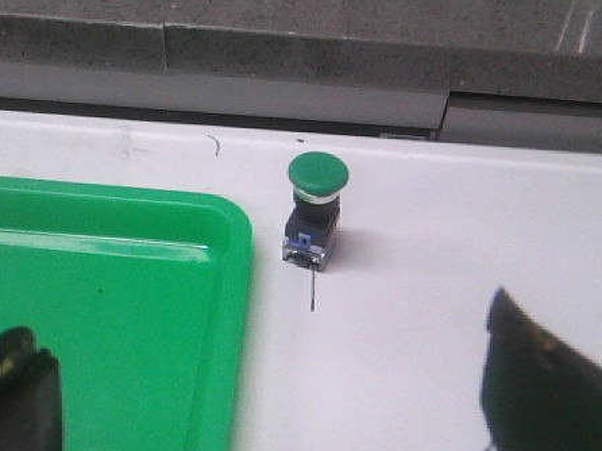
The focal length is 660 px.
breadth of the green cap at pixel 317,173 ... 3.6 cm
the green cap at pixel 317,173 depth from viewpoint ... 41.0 cm
